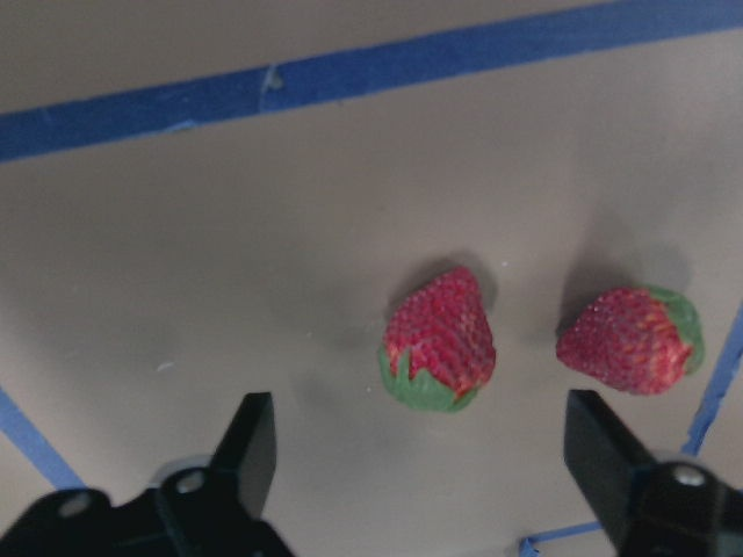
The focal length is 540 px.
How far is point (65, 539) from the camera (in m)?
0.086
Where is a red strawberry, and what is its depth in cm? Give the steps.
Location: (437, 353)
Opposite edges: (419, 290), (452, 409)
Size in pixels = √((452 − 419)² + (409 − 290)²) = 123 px
True size ≈ 3.2 cm
Depth = focal length × true size ÷ size in pixels = 540 × 3.2 ÷ 123 = 14.0 cm
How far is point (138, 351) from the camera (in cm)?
15.2
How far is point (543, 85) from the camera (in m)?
0.121
